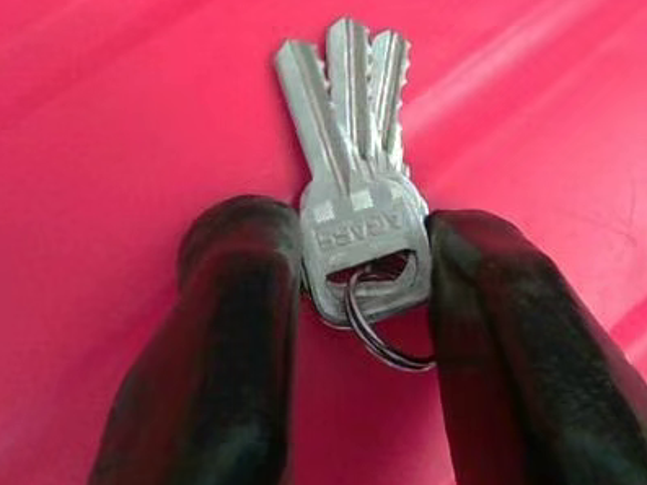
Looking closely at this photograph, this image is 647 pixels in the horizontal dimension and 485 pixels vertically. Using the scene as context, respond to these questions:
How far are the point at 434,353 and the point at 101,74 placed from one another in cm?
6.8

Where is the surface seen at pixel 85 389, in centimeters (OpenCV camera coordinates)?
(-3.5, 2.1, 9.6)

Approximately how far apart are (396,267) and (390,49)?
0.037 meters

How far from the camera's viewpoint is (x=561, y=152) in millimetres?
116

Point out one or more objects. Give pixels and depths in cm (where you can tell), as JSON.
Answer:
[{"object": "keys", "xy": [356, 166], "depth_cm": 10.0}, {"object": "key ring", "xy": [382, 324]}]

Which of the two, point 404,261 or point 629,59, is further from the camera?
point 629,59

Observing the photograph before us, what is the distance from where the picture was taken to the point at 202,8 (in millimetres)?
108

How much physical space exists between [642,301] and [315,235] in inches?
2.32

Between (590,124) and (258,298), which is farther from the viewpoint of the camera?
(590,124)

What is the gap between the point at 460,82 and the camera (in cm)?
11.3

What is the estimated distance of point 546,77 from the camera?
118mm

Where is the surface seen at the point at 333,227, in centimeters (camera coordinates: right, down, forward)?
(0.1, -0.2, 9.7)

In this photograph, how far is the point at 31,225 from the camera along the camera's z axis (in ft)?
0.328

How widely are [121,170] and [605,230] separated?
82 millimetres

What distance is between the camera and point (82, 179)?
0.332ft

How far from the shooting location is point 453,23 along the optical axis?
0.113 metres

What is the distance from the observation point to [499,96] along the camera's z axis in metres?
0.116

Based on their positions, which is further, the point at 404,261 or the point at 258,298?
the point at 404,261
